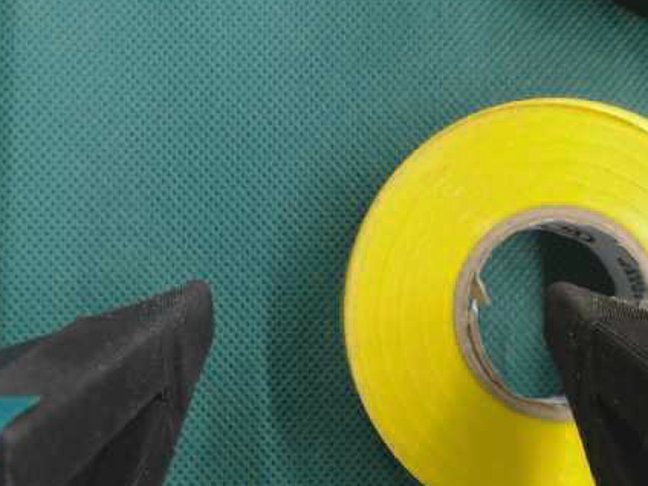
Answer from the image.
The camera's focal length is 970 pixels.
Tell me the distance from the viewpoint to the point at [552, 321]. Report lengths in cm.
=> The distance from the camera to the point at [552, 321] is 16.0 centimeters.
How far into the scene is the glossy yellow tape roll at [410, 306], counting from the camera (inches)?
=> The glossy yellow tape roll at [410, 306] has a depth from the camera of 6.4 inches.
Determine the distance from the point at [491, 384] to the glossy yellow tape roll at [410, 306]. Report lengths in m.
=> The actual distance between the point at [491, 384] and the glossy yellow tape roll at [410, 306] is close to 0.019 meters.
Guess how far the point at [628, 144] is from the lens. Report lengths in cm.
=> In this image, the depth of the point at [628, 144] is roughly 16.5 centimeters.
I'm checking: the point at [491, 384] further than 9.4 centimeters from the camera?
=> yep
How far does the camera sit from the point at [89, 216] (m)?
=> Seen from the camera, the point at [89, 216] lies at a depth of 0.180 meters.
